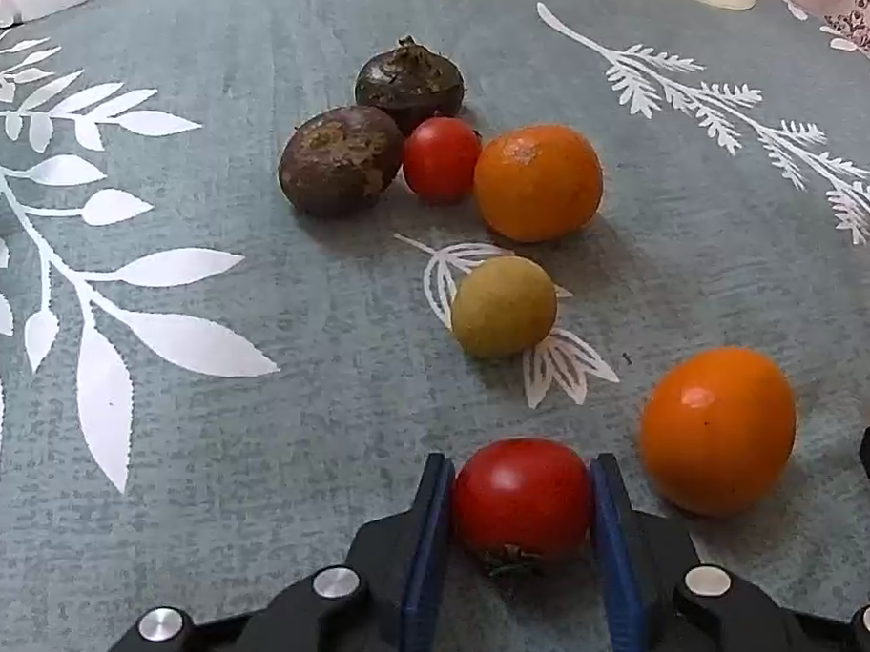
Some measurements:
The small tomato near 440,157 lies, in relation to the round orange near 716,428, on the left side of it in the image.
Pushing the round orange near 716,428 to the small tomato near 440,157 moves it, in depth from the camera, farther
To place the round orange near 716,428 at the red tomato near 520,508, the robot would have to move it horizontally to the left in the image.
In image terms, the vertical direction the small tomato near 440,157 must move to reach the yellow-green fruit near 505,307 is down.
